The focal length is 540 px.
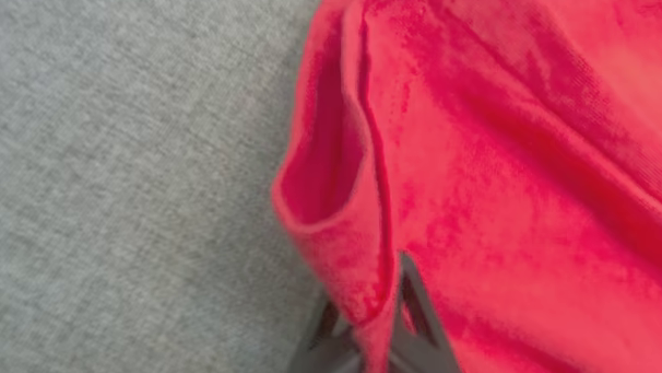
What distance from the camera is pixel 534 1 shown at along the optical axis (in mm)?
135

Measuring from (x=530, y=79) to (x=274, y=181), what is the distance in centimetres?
7.2

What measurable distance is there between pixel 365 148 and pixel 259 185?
0.073 ft

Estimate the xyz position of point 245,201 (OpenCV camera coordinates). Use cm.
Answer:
(-1.7, 0.3, 10.6)

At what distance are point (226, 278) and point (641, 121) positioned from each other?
0.109 metres

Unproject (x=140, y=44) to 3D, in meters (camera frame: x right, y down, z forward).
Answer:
(-0.037, -0.028, 0.110)

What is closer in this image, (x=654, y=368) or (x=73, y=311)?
(x=73, y=311)

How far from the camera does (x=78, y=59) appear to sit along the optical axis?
0.104m

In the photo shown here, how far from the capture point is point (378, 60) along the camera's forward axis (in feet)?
0.401

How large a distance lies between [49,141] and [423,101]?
0.077m

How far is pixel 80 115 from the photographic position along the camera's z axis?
0.327 feet

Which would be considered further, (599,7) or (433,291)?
(599,7)

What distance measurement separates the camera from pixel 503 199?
0.123m

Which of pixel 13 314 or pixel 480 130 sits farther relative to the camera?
pixel 480 130

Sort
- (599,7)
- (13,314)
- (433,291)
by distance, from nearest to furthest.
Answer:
(13,314), (433,291), (599,7)

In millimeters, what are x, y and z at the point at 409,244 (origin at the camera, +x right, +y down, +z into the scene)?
(16, 12, 108)

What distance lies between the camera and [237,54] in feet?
0.387

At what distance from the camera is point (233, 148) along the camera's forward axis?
0.109 meters

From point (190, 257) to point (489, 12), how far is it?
3.70 inches

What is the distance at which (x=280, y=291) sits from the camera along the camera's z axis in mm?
102

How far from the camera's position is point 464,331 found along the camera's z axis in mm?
106

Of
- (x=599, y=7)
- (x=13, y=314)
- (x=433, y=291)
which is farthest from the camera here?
(x=599, y=7)
